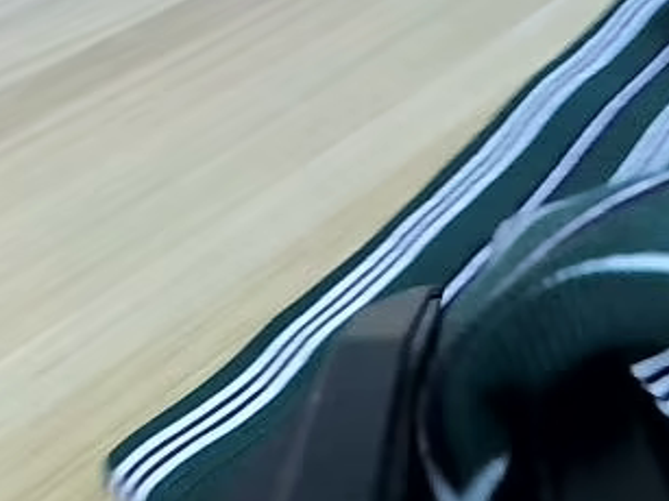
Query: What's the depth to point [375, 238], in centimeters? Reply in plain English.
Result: The camera is separated from point [375, 238] by 18.2 cm.
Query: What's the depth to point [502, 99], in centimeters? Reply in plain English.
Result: The camera is separated from point [502, 99] by 21.1 cm.
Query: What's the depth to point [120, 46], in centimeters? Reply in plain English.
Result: The camera is separated from point [120, 46] by 29.3 cm.
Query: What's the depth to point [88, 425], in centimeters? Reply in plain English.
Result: The camera is separated from point [88, 425] by 16.9 cm.
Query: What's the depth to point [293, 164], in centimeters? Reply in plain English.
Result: The camera is separated from point [293, 164] by 21.5 cm.
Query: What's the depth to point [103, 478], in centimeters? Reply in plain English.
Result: The camera is separated from point [103, 478] by 15.9 cm.
